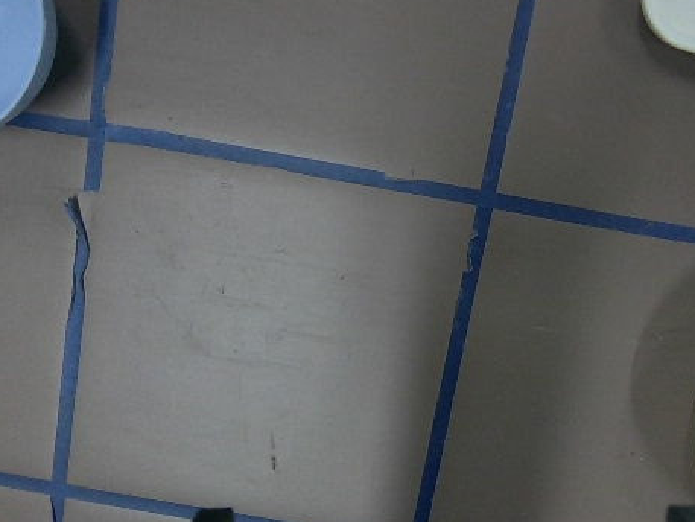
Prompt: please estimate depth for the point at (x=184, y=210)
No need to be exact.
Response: 17 inches

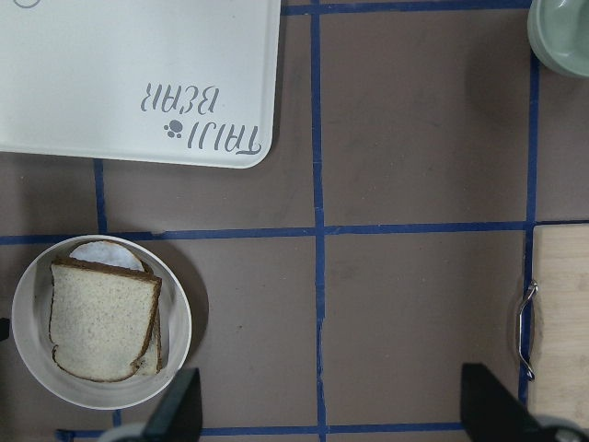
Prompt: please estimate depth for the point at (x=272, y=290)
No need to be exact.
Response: 19 inches

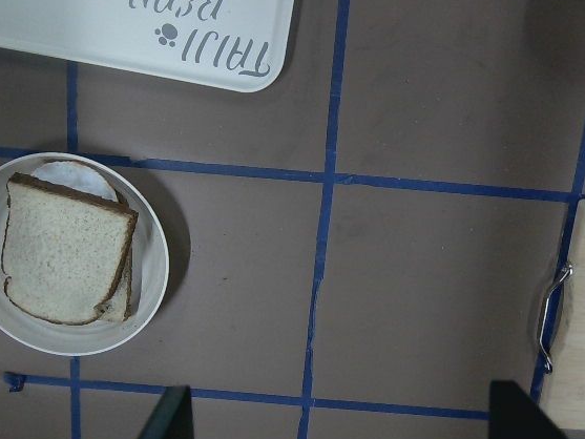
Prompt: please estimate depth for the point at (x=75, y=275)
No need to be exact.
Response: 18 inches

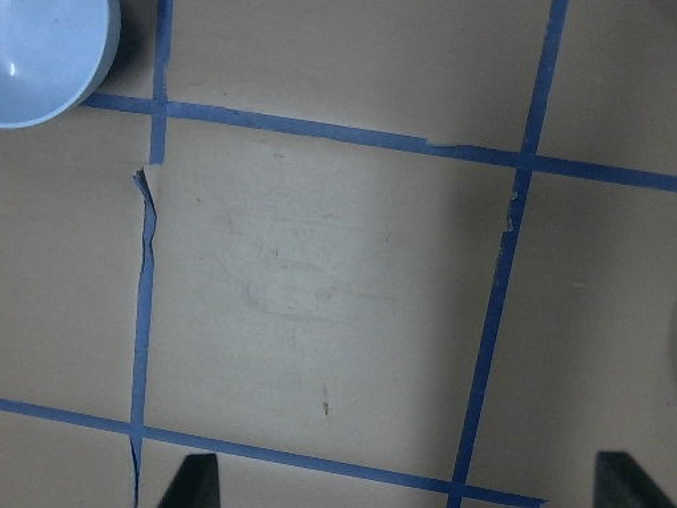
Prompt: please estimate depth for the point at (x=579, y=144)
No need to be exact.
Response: 15 inches

